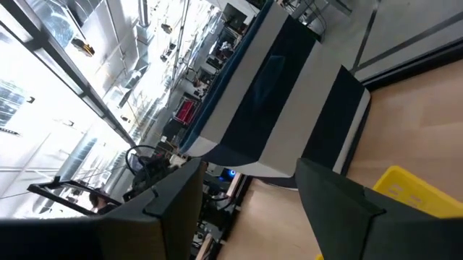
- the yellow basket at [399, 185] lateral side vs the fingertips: right
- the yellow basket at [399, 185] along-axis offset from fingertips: 0.122 m
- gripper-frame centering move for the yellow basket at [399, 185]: right: 0.175 m; down: 0.092 m
